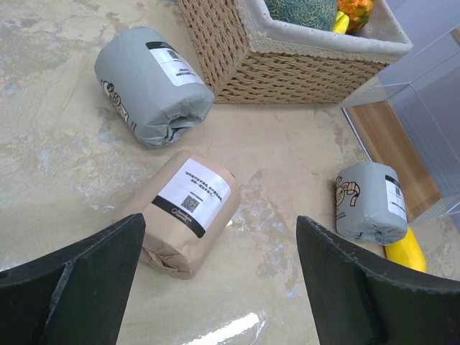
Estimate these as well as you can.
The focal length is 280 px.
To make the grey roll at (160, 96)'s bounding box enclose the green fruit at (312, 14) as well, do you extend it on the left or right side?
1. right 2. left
1. right
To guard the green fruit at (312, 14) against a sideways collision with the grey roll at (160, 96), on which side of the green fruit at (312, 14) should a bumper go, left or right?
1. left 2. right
1. left
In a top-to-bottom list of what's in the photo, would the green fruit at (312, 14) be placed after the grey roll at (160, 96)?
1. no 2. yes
1. no
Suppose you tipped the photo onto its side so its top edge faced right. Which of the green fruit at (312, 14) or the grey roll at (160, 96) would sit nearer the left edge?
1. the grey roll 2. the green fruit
1. the grey roll
